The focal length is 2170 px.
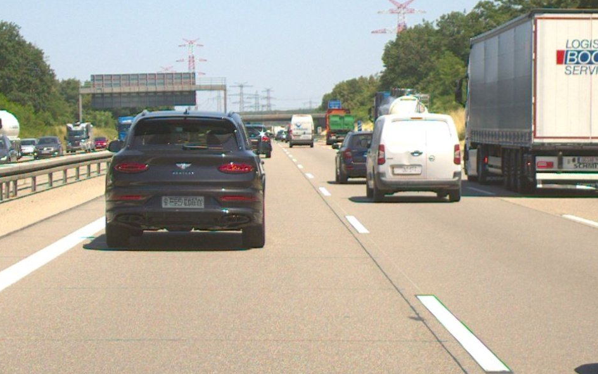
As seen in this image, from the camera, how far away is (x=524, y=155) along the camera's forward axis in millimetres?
55592

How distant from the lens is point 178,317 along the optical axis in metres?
17.5

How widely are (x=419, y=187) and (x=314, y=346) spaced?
2757cm

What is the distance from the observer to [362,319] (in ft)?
57.1

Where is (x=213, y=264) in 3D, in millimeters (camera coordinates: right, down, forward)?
(-955, 851, 24220)

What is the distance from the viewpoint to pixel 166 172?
962 inches

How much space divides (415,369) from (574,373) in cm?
100

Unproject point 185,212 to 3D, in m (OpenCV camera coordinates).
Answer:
(-1.28, 0.28, 24.59)

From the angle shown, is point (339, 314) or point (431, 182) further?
point (431, 182)

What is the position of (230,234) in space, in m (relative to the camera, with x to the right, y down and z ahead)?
(-0.80, 0.55, 25.37)

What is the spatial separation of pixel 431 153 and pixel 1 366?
95.4 feet

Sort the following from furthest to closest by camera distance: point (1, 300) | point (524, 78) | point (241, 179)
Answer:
1. point (524, 78)
2. point (241, 179)
3. point (1, 300)

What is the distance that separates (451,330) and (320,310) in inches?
74.9

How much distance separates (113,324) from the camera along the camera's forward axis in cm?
1658

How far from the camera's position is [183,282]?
21.2m

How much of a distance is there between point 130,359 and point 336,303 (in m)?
4.95

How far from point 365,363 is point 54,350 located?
222 centimetres

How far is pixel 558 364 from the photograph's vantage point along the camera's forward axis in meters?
14.3

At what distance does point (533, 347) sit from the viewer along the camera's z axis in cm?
1522

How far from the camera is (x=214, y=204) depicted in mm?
24291

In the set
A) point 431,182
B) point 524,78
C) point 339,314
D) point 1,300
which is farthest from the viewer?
point 524,78

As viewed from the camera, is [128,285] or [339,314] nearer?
[339,314]

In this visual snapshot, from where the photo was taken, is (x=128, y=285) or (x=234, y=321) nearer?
(x=234, y=321)
